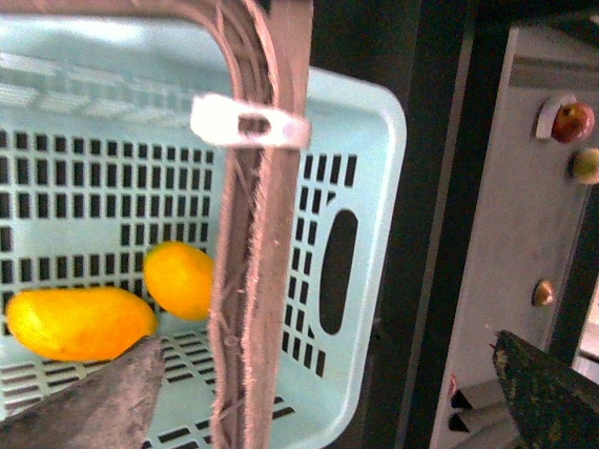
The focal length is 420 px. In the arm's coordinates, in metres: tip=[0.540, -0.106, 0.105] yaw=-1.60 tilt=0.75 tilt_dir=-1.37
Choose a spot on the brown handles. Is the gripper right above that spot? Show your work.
Brown handles: pixel (257, 273)
Spot straight below the gripper: (263, 300)
Gap right in the picture ≈ -0.003 m
Gap up in the picture ≈ 0.009 m
Picture right, in the arm's axes = (cos(yaw), sin(yaw)) = (cos(-1.60), sin(-1.60)) = (-0.029, -1.000)
Picture up, in the arm's axes = (-sin(yaw), cos(yaw)) = (1.000, -0.029)
Move = gap right × picture right + gap up × picture up = -0.003 × (-0.029, -1.000) + 0.009 × (1.000, -0.029) = (0.009, 0.003) m
Target = tip + move = (0.540, -0.106) + (0.009, 0.003) = (0.549, -0.103) m
Length of the move = √(0.009² + 0.003²) = 0.009 m
Lined up (within 0.02 m)? 0.009 < 0.02, so yes
